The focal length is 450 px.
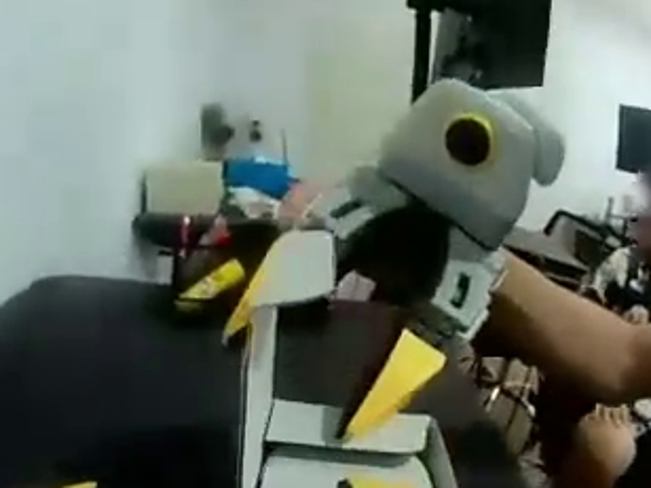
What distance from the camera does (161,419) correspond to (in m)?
0.38

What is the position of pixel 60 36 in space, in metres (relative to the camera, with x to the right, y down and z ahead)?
(-0.452, -0.400, 0.650)

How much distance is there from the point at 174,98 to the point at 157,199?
47.3 cm

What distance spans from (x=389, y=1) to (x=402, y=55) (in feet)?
1.00

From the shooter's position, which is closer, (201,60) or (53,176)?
(53,176)

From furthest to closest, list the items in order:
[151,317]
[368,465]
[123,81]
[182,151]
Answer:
1. [182,151]
2. [123,81]
3. [151,317]
4. [368,465]

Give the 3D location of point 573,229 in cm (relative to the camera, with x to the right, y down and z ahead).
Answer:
(104.9, -8.6, 165.5)

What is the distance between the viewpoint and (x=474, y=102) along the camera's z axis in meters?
0.19

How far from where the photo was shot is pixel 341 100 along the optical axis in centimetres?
224.2

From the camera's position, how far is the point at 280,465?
12.5 centimetres

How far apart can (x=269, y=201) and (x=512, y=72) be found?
94.3 centimetres

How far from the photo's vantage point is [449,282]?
192 mm

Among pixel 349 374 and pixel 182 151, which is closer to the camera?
pixel 349 374

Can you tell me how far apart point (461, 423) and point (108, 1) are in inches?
41.44

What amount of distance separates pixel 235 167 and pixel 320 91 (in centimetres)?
89.0

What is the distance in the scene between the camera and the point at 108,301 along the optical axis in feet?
2.01

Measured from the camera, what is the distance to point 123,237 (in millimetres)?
1092

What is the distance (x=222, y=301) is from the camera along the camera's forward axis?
614 millimetres

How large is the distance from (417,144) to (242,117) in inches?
84.48

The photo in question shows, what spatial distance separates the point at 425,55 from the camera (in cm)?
85.7

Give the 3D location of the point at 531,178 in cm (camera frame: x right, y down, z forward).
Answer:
(9.7, -3.1, 19.0)

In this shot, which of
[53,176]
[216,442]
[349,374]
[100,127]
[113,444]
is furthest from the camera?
[100,127]

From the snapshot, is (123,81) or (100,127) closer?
(100,127)
